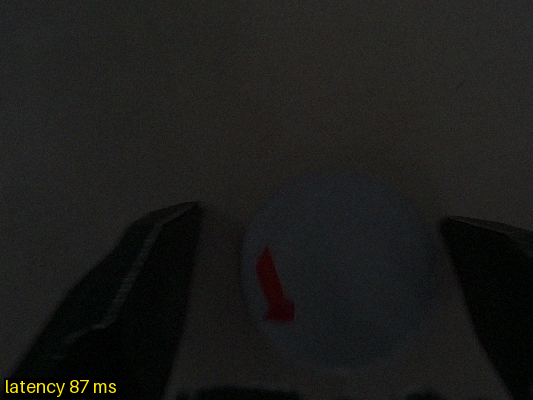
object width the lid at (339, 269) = 48 millimeters.
